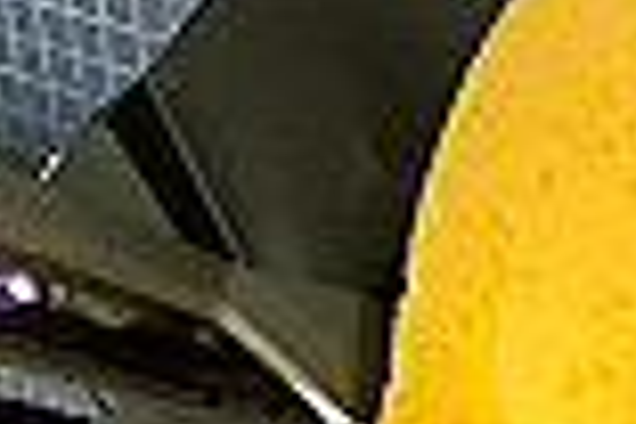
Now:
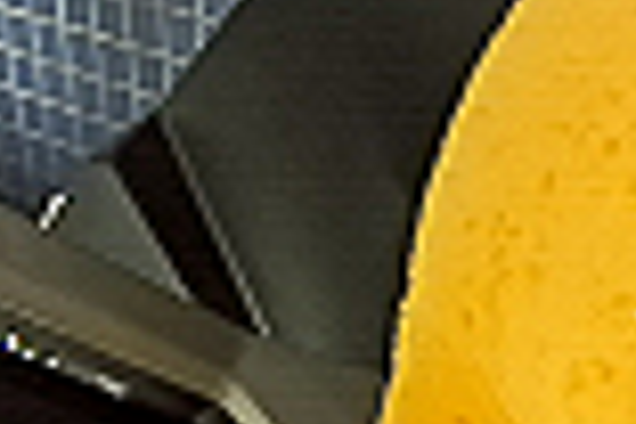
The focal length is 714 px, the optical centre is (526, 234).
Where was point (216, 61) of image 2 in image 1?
[196, 37]
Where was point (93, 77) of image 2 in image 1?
[69, 53]
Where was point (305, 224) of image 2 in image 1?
[282, 173]
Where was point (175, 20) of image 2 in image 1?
out of view
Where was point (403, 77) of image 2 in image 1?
[364, 45]
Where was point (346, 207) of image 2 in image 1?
[317, 157]
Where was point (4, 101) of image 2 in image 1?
out of view
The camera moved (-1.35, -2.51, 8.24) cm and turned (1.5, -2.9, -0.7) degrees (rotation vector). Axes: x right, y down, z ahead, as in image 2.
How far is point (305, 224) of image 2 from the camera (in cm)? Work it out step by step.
Same point in image 1: (282, 173)
Lens distortion: small
Corrected for the turn = (282, 173) rotated by (-1.5, 2.9, 0.7) degrees = (323, 190)
Disparity in y = 190 − 224 = -34 px
Pixels from centre = 190 − 234 = -44 px
Depth = (focal length × move down − pixels from centre × move ahead) ÷ disparity = (714 × (-2.51) − (-44) × 8.24) ÷ (-34) = (-1792.14 − (-362.56)) ÷ (-34) = -1429.58 ÷ (-34) = 42.0 cm
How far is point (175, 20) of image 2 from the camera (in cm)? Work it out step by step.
Same point in image 1: out of view, so can't triangulate
Depth ≈ 75.7 cm
